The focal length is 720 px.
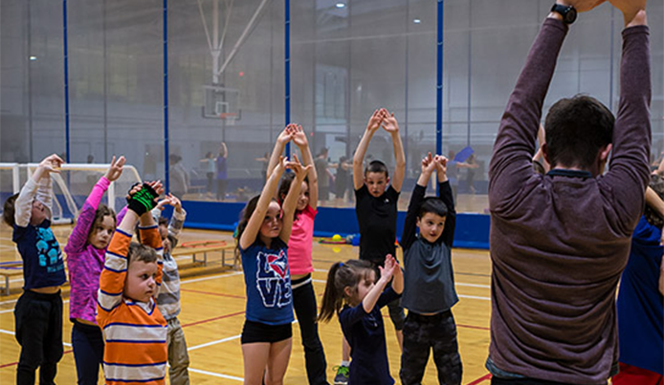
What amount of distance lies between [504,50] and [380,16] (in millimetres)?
2426

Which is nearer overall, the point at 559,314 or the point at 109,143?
the point at 559,314

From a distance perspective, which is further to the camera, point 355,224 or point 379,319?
point 355,224

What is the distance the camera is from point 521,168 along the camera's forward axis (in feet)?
5.11

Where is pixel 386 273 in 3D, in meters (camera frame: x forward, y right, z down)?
(3.00, 0.23, 0.34)

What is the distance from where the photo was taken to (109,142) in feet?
52.6

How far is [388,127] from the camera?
4254mm

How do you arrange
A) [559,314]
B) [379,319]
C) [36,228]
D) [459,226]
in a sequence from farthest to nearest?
[459,226] > [36,228] > [379,319] > [559,314]

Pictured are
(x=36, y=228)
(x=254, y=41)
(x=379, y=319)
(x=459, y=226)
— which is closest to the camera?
(x=379, y=319)

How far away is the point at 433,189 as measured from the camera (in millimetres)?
12031

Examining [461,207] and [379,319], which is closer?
[379,319]

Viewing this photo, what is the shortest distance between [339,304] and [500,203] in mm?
1887

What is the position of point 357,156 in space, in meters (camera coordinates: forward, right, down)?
(4.45, 0.16, -0.23)

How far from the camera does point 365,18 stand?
13406 millimetres

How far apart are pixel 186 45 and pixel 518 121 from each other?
1401 cm

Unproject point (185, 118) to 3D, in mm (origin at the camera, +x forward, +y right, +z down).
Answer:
(15047, -3090, -1550)

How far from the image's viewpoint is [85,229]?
3717 millimetres

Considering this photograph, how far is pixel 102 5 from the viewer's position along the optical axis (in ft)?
52.4

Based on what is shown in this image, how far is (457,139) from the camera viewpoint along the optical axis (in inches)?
497

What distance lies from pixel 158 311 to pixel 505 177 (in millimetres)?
2058

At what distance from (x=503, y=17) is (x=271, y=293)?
32.1 ft

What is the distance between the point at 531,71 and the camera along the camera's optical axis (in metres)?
1.59

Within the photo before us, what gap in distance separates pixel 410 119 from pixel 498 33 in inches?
83.0
